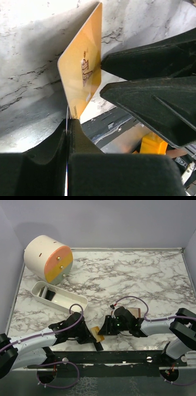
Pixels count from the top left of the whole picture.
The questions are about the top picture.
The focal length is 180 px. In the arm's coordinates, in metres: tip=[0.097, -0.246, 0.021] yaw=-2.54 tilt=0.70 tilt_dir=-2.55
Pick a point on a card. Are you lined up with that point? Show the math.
Card: pixel (83, 73)
Spot straight below the gripper: (57, 109)
Error right in the image ≈ 0.019 m
Error up in the image ≈ 0.039 m
Image right, in the arm's axes = (cos(yaw), sin(yaw)) = (cos(-2.54), sin(-2.54)) = (-0.824, -0.566)
Image up, in the arm's axes = (-sin(yaw), cos(yaw)) = (0.566, -0.824)
Move = error right * image right + error up * image up = 0.019 * (-0.824, -0.566) + 0.039 * (0.566, -0.824) = (0.006, -0.043) m
New position = tip + move = (0.097, -0.246) + (0.006, -0.043) = (0.103, -0.289) m
Length of the move = sqrt(0.006^2 + (-0.043)^2) = 0.043 m
Lined up (within 0.02 m)? 0.043 >= 0.02, so no
